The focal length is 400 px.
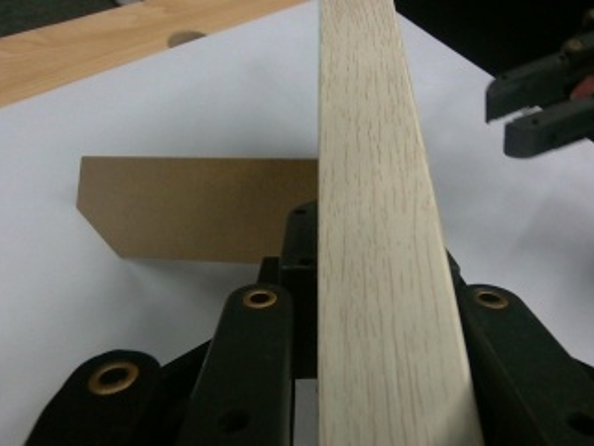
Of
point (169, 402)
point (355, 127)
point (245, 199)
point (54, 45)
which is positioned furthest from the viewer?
point (54, 45)

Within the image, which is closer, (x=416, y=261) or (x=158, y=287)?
(x=416, y=261)

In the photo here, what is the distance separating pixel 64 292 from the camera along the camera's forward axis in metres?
0.231

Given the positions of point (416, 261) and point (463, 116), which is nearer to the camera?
point (416, 261)

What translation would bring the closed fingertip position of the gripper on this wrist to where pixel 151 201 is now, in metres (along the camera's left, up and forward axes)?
(0.096, 0.020, 0.116)

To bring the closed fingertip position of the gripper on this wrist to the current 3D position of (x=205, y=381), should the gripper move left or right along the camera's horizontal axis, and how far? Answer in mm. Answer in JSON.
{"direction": "left", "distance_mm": 27}

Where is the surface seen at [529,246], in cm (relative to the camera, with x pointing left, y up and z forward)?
(-19.9, -2.0, 33.4)

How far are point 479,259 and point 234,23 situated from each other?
359 mm

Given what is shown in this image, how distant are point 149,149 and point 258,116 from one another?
9.6cm

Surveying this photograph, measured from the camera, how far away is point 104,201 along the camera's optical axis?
23.4 centimetres

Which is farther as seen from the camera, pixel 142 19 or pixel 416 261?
pixel 142 19

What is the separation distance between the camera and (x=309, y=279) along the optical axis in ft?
0.275

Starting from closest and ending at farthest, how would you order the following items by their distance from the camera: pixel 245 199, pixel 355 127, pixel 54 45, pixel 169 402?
1. pixel 169 402
2. pixel 355 127
3. pixel 245 199
4. pixel 54 45

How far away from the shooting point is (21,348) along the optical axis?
0.211 m

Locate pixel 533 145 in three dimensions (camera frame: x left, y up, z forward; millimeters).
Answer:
(-109, 35, 180)

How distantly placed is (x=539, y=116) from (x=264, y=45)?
0.300m

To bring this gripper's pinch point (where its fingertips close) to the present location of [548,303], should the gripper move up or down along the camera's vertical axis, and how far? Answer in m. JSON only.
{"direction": "down", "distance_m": 0.055}

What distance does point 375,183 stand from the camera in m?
0.085

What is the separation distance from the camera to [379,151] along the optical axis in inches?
3.55

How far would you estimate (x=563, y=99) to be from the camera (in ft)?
0.647

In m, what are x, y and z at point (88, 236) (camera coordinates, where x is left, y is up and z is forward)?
(0.129, -0.009, 0.253)

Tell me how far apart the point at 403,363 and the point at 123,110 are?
31.6cm

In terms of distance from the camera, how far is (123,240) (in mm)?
243

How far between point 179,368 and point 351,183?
4.9 cm

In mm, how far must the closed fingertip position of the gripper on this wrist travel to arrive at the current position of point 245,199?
110

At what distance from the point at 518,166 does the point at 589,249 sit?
101 millimetres

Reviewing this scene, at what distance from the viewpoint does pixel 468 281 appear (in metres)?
0.298
